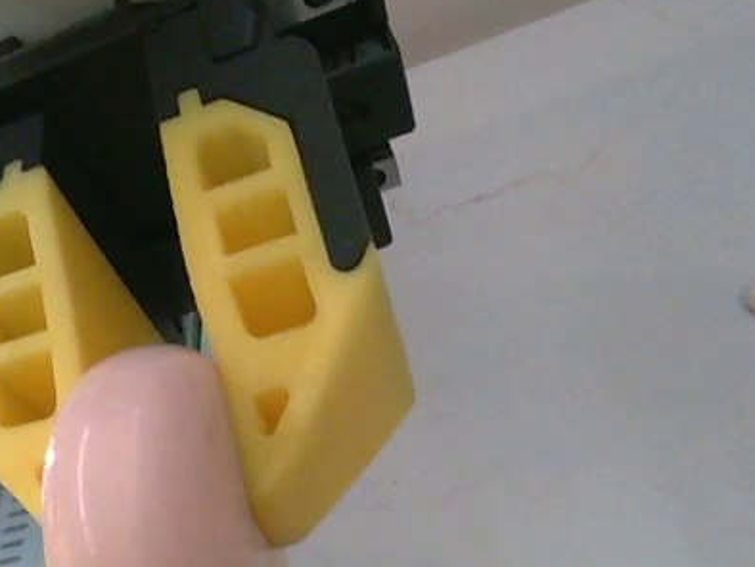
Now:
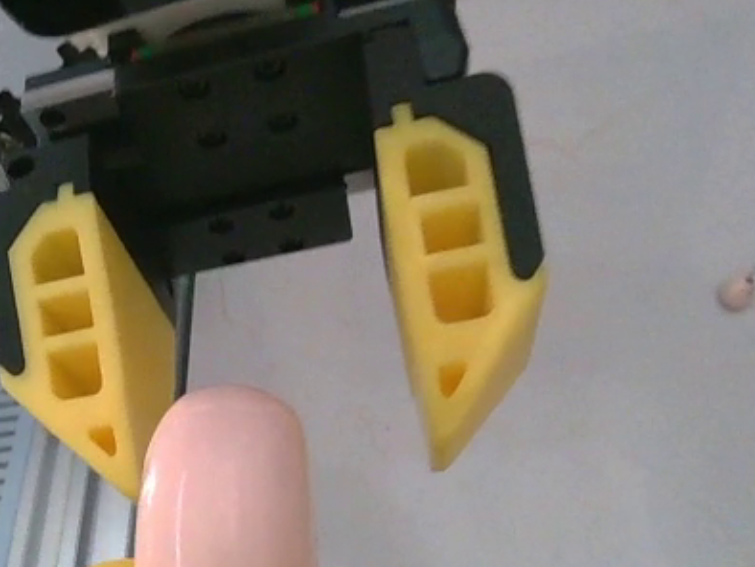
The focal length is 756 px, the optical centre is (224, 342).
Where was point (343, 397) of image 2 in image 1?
hidden
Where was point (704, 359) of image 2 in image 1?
[736, 370]
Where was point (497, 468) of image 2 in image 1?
[515, 513]
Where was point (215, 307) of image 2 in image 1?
hidden
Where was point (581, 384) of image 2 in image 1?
[601, 413]
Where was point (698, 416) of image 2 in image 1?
[736, 433]
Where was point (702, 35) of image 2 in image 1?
[698, 48]
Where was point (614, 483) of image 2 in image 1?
[646, 517]
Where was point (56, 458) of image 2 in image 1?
hidden
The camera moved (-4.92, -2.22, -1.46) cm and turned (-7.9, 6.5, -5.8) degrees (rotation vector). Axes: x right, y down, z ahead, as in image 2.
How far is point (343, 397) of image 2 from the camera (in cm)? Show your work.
Same point in image 1: hidden, so can't triangulate
Estimated depth: about 41.4 cm
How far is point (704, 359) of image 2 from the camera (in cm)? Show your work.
Same point in image 1: (736, 370)
Lens distortion: small
Without the rotation = (736, 370) rotated by (7.9, -6.5, 5.8) degrees = (619, 311)
Disparity in x = 619 - 704 = -85 px
Pixels from centre = 619 - 224 = 395 px
Depth = (focal length * move right - pixels from centre * move ahead) / disparity = (756 * (-4.92) - 395 * (-1.46)) / (-85) = (-3719.52 - (-576.7)) / (-85) = -3142.82 / (-85) = 37.0 cm
